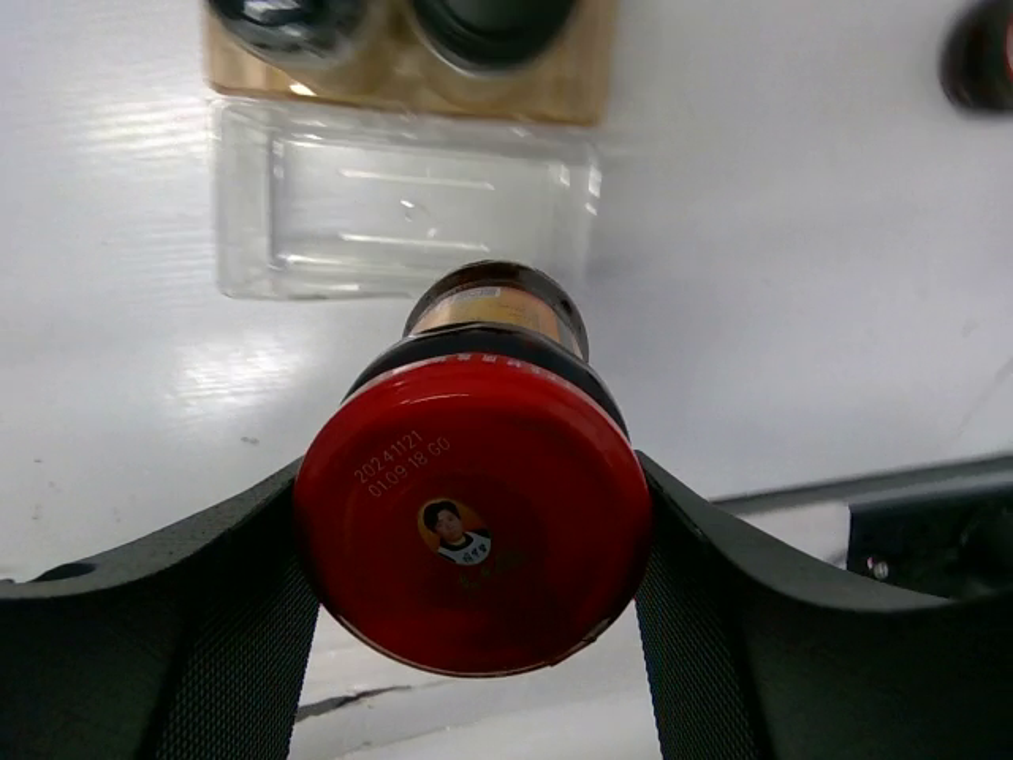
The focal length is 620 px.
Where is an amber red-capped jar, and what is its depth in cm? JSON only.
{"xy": [472, 502], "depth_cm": 10.3}
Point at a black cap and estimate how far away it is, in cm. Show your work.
Position in the image: (486, 35)
Edge pixels: (426, 35), (556, 35)
Apparent span = 556 - 426 = 130 px
Physical span ≈ 4.3 cm
Depth = focal length * physical span / apparent span = 620 * 4.3 / 130 = 20.5 cm
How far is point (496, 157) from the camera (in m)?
0.32
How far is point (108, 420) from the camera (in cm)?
34.0
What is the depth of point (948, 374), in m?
0.38
